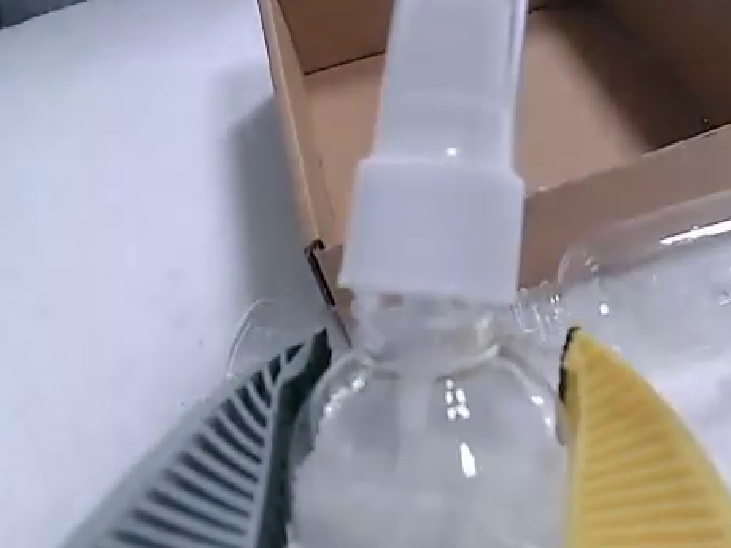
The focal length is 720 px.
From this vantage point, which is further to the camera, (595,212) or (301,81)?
(301,81)

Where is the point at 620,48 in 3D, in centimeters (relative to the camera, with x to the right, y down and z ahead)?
(11.4, -10.1, 31.4)

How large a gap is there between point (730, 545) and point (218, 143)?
279 millimetres

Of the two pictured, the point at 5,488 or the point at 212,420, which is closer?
the point at 212,420

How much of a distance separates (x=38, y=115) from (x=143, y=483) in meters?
0.331

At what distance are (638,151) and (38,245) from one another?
10.03 inches

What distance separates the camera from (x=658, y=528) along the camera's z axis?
3.94 inches

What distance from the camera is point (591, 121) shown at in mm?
293

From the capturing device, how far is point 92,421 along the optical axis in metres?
0.245

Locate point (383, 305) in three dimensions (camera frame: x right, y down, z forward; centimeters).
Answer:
(0.3, 0.6, 12.8)

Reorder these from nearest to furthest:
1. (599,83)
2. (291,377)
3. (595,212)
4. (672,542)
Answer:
1. (672,542)
2. (291,377)
3. (595,212)
4. (599,83)

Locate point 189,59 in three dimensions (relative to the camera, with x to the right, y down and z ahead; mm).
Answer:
(-94, -115, 386)

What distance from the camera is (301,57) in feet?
1.087

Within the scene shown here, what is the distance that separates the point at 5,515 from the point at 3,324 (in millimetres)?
87

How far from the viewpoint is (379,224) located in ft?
0.413

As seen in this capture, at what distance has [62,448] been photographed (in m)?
0.241

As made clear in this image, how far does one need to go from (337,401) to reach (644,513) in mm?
58

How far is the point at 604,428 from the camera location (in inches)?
4.85

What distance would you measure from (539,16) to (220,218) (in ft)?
0.596

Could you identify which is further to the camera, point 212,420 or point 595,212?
point 595,212

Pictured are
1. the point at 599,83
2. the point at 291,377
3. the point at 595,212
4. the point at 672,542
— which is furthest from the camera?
the point at 599,83

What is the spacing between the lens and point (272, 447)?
4.69 inches

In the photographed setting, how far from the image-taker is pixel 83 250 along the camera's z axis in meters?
0.308
